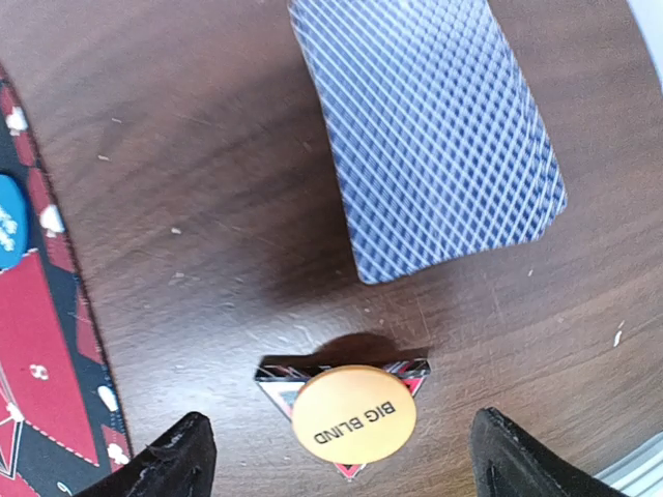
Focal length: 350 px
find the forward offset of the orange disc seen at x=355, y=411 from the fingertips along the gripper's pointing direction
25 millimeters
